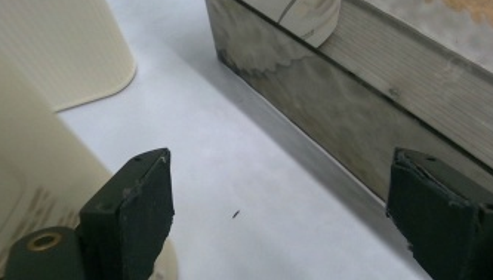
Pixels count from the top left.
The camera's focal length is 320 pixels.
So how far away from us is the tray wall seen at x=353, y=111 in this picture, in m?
0.167 meters.
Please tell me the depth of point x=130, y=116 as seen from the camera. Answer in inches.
9.9 inches.
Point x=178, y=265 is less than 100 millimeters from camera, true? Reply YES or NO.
NO.
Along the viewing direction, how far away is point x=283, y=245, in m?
0.189 meters.
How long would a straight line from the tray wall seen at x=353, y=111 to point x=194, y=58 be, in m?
0.161 meters.
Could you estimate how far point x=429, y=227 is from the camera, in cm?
7.8 centimeters.
